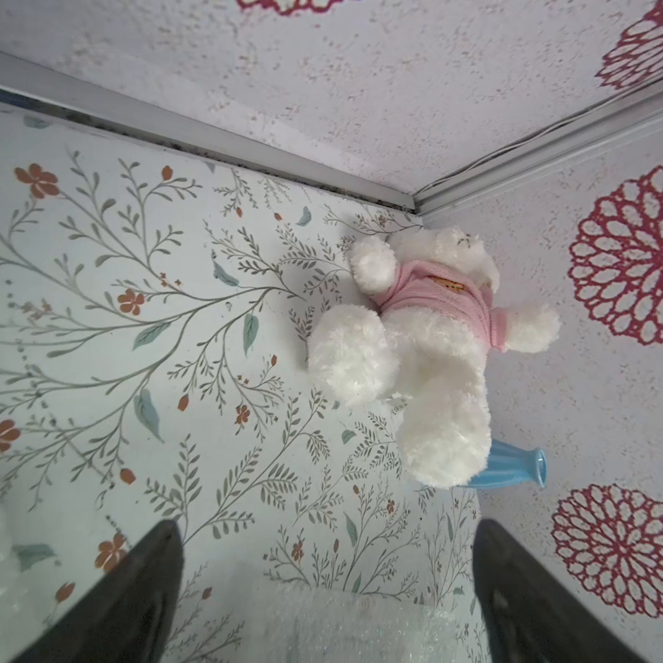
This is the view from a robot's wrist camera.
If the gripper were lined up over the blue vase but meant to reach the white plush toy, which way should it shift in the image, right or left?
A: left
B: right
A

Which side of the white plush toy, left or right as the camera sees it, would you poke so that it slides closer to the blue vase?
A: right
B: left
B

If this photo were flipped upside down, would the blue vase appear above the white plush toy?
A: yes
B: no
A

